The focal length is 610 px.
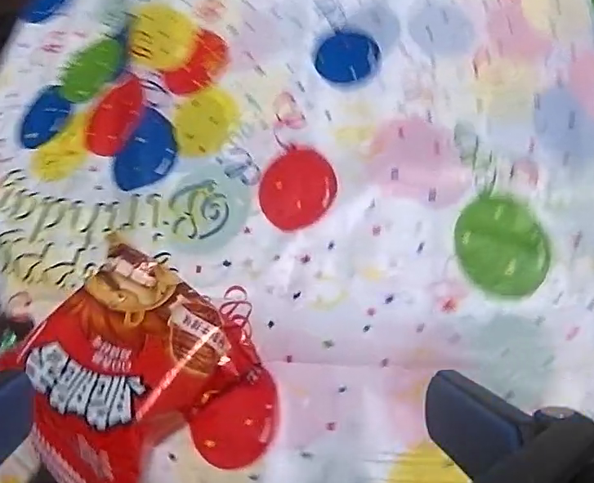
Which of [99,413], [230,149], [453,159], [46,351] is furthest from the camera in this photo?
[230,149]

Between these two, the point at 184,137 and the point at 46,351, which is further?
the point at 184,137

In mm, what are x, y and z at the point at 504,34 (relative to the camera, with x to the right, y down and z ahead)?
(122, -118, 325)

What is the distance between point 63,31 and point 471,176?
11.64 inches

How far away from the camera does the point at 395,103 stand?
12.41 inches

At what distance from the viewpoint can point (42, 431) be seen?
242 mm

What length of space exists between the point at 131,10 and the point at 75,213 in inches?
6.28

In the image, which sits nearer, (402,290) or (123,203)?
(402,290)

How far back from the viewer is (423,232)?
0.924ft

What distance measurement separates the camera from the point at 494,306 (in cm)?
26.0

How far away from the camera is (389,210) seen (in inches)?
11.33

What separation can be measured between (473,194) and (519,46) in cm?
10.3

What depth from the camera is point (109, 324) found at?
255mm

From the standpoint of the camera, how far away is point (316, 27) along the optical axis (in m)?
0.350

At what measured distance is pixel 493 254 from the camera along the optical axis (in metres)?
0.270

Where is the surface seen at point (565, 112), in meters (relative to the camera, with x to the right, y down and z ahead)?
(0.143, -0.067, 0.296)

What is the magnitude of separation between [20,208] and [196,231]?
115mm

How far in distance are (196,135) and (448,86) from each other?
0.141m

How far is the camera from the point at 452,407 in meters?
0.117

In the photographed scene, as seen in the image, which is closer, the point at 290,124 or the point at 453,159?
the point at 453,159

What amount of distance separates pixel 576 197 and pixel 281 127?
0.157 m

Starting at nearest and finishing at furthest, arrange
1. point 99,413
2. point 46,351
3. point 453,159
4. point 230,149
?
point 99,413, point 46,351, point 453,159, point 230,149

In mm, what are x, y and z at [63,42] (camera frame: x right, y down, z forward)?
(-161, -139, 387)
